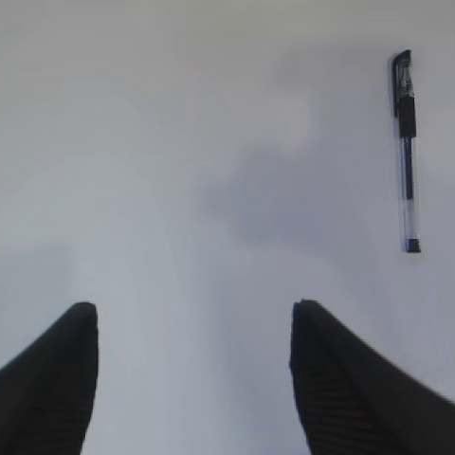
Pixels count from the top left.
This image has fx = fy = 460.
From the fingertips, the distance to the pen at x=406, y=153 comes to 27 cm.
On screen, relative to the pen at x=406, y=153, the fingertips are lower.
